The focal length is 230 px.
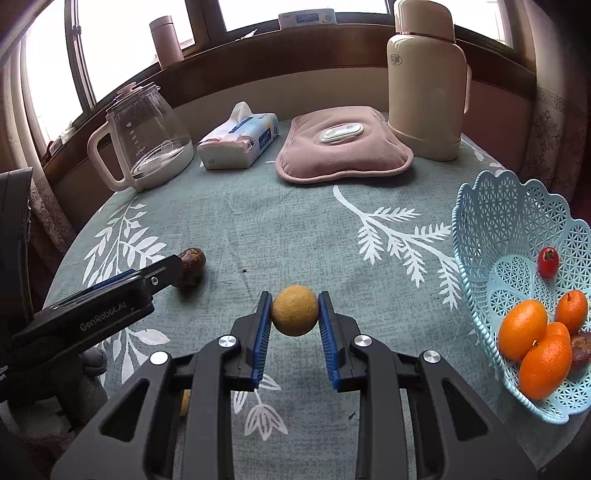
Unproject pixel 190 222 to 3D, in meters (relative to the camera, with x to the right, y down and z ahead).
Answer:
(-0.123, -0.024, 0.251)

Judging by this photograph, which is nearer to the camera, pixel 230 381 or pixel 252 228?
pixel 230 381

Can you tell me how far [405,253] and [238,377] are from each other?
158 millimetres

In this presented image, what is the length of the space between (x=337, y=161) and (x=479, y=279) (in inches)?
7.44

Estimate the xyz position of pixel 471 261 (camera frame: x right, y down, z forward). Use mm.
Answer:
(135, 15, 133)

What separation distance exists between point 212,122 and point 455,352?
61.5 centimetres

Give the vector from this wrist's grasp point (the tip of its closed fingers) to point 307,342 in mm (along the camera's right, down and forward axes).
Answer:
(9, 30, 10)

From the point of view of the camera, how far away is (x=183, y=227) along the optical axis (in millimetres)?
247

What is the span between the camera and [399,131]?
0.921 ft

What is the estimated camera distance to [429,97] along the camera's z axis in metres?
0.21

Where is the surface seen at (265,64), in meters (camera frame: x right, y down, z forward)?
(-0.061, -0.400, 0.392)

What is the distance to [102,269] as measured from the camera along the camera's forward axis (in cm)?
22.5

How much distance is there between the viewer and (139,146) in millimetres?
336

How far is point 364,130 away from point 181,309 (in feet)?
0.94

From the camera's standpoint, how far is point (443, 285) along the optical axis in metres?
0.14

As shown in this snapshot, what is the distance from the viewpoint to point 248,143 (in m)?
0.31

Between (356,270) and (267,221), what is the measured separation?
102 millimetres

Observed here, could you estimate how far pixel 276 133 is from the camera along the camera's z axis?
0.38 meters

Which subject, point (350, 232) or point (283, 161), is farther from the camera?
point (283, 161)

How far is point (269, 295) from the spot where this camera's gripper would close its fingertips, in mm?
20

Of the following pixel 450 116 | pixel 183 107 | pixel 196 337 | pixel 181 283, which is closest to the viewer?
pixel 196 337

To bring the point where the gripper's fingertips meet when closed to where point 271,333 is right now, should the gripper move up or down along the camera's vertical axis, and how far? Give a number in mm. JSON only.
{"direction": "down", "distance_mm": 27}

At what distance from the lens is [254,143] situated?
0.31 m

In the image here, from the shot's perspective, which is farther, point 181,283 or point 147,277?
point 181,283

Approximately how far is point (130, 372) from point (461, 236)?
27.9 cm

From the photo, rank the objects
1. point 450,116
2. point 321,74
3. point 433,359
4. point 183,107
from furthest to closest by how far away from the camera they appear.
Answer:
point 183,107 → point 321,74 → point 450,116 → point 433,359

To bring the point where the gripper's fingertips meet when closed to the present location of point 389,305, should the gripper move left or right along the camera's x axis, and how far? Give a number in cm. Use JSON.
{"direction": "right", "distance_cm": 6.7}
